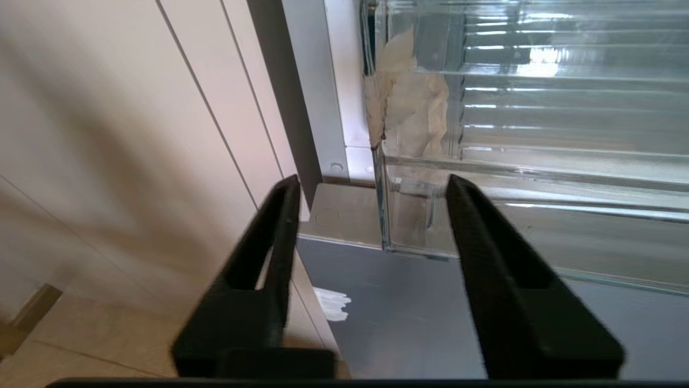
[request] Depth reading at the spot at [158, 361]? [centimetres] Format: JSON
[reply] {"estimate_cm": 97.1}
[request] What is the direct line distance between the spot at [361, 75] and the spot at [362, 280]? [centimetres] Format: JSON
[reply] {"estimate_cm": 16.9}
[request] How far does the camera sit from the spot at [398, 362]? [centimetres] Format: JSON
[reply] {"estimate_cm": 47.3}
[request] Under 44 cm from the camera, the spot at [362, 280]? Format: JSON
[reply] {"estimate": true}
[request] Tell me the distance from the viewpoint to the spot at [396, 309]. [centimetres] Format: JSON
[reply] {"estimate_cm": 33.7}
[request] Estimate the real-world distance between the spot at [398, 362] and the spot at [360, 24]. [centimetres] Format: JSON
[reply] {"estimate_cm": 43.0}
